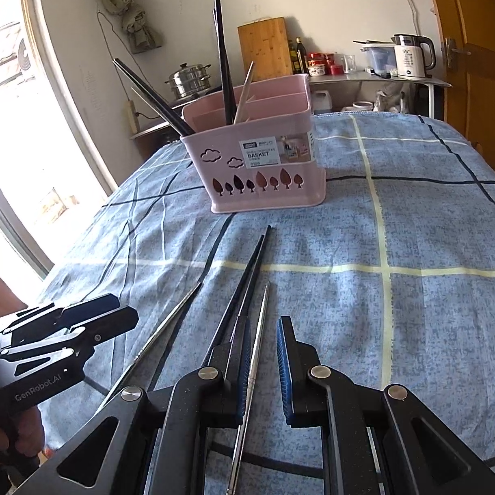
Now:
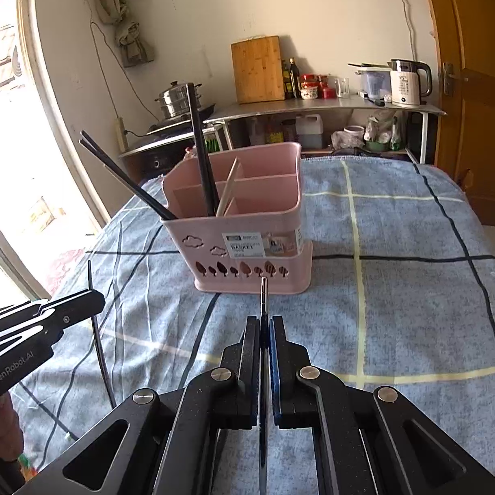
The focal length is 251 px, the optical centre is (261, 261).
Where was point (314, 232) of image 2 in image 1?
[327, 161]
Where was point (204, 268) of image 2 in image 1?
[221, 186]
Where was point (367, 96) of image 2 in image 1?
[373, 71]
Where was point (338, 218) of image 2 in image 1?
[348, 152]
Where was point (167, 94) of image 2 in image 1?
[176, 75]
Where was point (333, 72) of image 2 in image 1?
[339, 50]
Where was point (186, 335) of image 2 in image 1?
[201, 249]
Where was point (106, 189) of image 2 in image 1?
[119, 171]
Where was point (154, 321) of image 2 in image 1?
[168, 242]
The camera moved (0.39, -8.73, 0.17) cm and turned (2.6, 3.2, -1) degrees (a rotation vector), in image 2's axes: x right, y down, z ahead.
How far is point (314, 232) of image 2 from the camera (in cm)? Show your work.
Same point in image 1: (327, 161)
Lens distortion: too large to triangulate
Estimated depth ≈ 34.9 cm
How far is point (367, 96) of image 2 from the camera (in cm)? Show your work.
Same point in image 1: (373, 71)
Lens distortion: too large to triangulate
Estimated depth ≈ 108.2 cm
